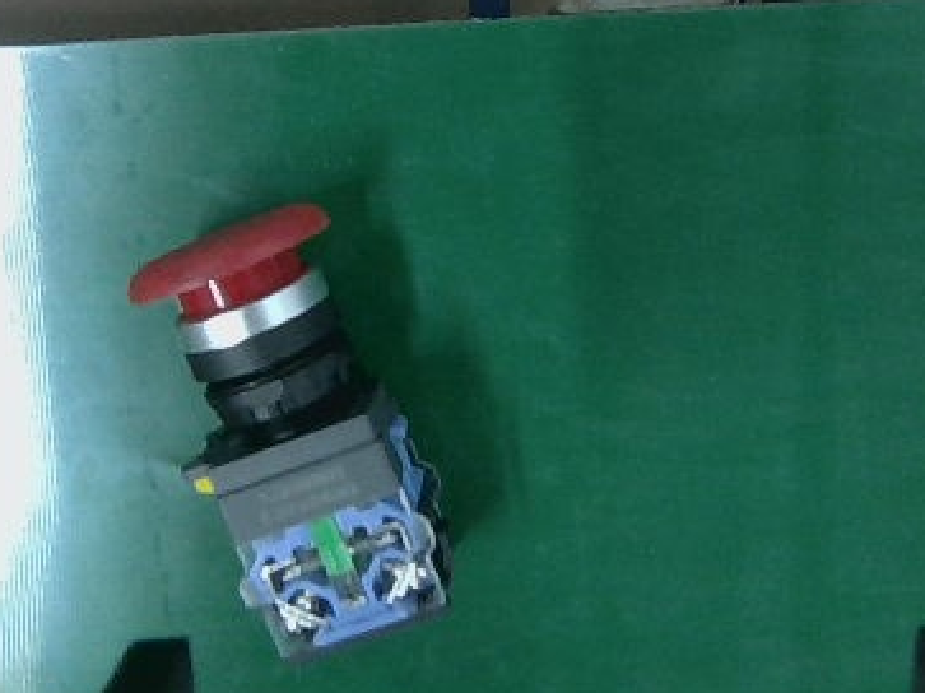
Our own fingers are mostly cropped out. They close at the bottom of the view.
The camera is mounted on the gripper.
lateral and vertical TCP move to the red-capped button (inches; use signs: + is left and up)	(2.0, 1.9)
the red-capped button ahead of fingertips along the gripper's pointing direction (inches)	2.5
